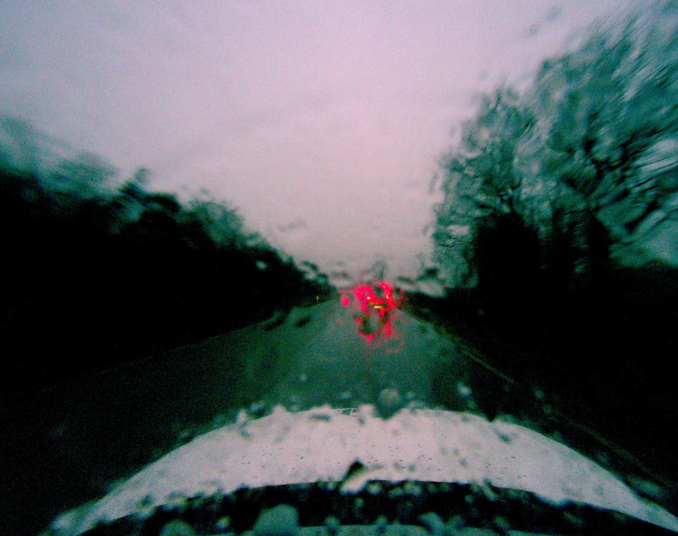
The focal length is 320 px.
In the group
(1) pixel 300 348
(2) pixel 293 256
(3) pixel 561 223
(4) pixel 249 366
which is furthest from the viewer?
(2) pixel 293 256

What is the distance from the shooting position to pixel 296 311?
23994mm

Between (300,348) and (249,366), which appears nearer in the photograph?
(249,366)

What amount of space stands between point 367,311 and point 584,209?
1494cm

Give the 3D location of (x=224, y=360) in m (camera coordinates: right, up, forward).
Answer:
(-2.54, -2.05, 7.15)

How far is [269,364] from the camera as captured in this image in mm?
6684

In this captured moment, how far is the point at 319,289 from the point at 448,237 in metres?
19.8

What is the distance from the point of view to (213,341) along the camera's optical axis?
33.9ft

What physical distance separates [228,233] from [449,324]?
1829 cm

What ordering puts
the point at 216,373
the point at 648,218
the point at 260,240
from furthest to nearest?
the point at 260,240 → the point at 648,218 → the point at 216,373

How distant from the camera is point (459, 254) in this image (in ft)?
93.2

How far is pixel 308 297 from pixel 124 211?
90.2 ft

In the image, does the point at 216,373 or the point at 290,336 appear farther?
the point at 290,336

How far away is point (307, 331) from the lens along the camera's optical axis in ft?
38.9

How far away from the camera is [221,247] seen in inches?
987

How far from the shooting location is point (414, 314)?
19.1m

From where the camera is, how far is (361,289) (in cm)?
4601

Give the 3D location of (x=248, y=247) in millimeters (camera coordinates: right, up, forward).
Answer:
(-7682, 1648, 27959)

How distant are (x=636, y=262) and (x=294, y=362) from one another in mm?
13208

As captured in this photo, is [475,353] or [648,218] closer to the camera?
[475,353]

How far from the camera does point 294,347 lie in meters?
8.54

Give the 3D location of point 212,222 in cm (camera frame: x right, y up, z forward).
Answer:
(-869, 306, 2291)

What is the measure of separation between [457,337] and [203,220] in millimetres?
16017
